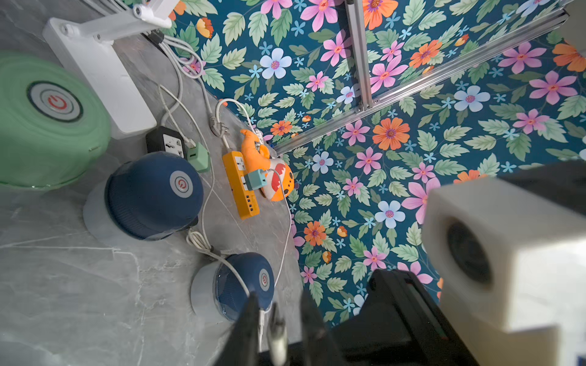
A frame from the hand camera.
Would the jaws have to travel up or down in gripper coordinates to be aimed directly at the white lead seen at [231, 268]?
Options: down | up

down

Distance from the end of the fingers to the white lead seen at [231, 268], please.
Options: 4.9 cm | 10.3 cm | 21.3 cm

21.3 cm

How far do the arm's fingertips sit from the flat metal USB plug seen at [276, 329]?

1.1 cm

